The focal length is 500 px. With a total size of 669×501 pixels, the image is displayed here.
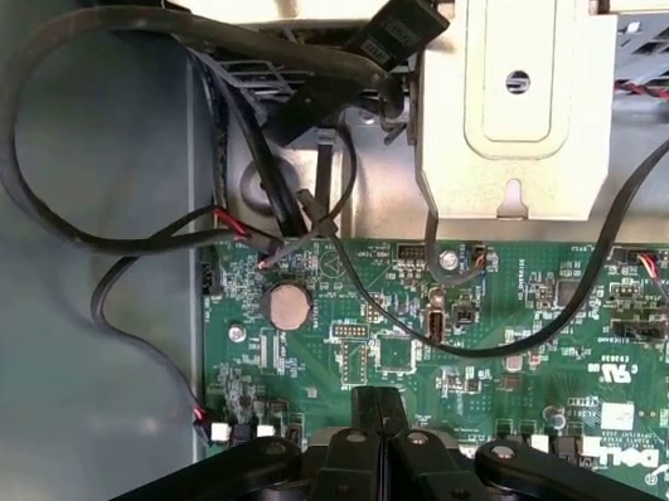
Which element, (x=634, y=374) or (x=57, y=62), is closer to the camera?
(x=57, y=62)

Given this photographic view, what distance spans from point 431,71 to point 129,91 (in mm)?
102

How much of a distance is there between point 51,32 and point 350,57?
6.9 centimetres

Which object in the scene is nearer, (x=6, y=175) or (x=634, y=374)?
(x=6, y=175)

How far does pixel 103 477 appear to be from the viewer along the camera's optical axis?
154mm

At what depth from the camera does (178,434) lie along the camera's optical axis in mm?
209

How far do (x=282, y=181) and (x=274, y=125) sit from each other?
0.084 feet

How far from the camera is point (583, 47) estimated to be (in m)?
0.129

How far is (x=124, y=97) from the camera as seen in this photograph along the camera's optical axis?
16.6 cm

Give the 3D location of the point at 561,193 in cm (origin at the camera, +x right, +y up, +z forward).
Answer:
(6.0, 1.5, 13.0)

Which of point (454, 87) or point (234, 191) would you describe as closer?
point (454, 87)

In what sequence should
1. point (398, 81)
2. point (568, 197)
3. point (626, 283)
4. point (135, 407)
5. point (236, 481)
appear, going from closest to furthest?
point (236, 481), point (568, 197), point (398, 81), point (135, 407), point (626, 283)

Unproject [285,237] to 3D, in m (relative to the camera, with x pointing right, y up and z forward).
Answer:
(-0.022, 0.006, 0.229)

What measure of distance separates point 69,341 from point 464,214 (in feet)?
0.372

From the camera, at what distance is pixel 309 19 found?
14.0cm

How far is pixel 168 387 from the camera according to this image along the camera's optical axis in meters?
0.200

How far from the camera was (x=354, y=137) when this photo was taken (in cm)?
23.3

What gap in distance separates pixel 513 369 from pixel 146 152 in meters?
0.173

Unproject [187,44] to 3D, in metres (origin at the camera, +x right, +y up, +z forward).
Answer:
(-0.045, 0.063, 0.155)

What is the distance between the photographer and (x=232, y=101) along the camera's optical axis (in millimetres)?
222

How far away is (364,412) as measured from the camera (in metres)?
0.132

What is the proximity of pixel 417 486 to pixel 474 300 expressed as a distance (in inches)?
5.30

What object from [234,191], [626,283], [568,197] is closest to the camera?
[568,197]
